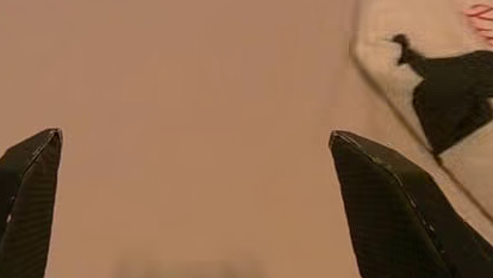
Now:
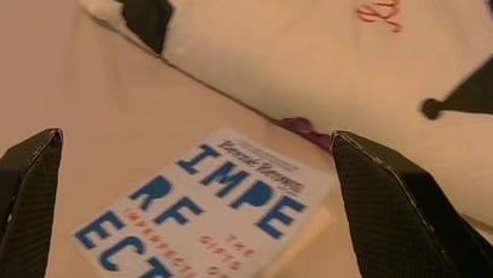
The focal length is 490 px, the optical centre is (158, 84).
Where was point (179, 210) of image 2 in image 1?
out of view
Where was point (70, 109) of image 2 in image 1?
[315, 175]
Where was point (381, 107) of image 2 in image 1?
out of view
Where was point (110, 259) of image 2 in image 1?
out of view
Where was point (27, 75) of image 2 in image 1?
[272, 111]
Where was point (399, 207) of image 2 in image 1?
on the gripper
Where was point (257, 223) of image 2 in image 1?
out of view
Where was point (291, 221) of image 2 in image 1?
out of view
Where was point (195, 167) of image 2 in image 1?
out of view
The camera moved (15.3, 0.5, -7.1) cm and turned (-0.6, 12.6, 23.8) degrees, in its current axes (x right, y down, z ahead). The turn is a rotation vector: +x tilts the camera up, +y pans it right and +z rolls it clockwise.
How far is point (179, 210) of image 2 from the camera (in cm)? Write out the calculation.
Match in image 1: out of view, so can't triangulate
Depth ≈ 42.5 cm
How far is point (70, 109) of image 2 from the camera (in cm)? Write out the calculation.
Match in image 1: (315, 175)
Lens distortion: small
Corrected for the turn = (315, 175) rotated by (0.6, -12.6, -23.8) degrees = (226, 119)
Disparity in x = 226 − 70 = 156 px
Pixels from centre = 226 − 158 = 68 px
Depth = (focal length × move right − pixels from centre × move ahead) / disparity = (490 × 15.3 − 68 × (-7.1)) / 156 = (7497 − (-482.8)) / 156 = 7979.8 / 156 = 51.2 cm
